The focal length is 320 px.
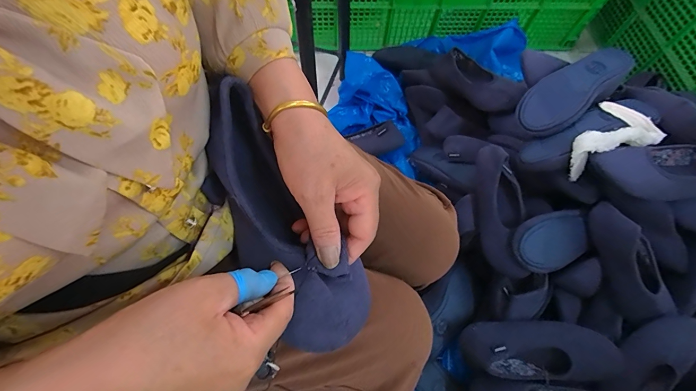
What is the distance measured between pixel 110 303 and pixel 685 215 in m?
0.872

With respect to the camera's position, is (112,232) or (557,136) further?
(557,136)

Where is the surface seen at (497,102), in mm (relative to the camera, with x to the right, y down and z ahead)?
(345, -216, 746)

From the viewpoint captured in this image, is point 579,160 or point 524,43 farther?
point 524,43

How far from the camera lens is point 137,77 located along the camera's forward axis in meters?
0.171

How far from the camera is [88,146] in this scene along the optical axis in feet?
0.529

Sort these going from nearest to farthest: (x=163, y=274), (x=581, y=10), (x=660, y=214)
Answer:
(x=163, y=274)
(x=660, y=214)
(x=581, y=10)

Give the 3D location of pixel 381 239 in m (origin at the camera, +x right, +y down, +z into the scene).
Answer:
(0.035, 0.045, 0.333)

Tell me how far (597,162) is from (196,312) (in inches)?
25.57

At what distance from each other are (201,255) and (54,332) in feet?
0.353

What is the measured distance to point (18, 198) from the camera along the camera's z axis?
0.482 ft

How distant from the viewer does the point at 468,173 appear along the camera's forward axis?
707 millimetres

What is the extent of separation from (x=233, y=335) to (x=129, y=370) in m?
0.050

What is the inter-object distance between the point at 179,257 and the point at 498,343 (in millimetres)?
540

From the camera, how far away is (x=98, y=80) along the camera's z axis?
0.162m

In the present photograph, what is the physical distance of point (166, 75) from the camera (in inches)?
7.41

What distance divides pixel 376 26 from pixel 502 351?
0.942 m

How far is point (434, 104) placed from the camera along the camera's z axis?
86.2 centimetres

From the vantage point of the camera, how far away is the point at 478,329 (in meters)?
0.586

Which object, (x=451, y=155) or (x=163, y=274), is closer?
(x=163, y=274)

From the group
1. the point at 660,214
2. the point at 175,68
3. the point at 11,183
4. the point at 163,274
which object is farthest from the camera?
the point at 660,214

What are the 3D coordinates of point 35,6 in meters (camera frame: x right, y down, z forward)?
(-0.136, -0.083, 0.141)

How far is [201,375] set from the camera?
175 mm
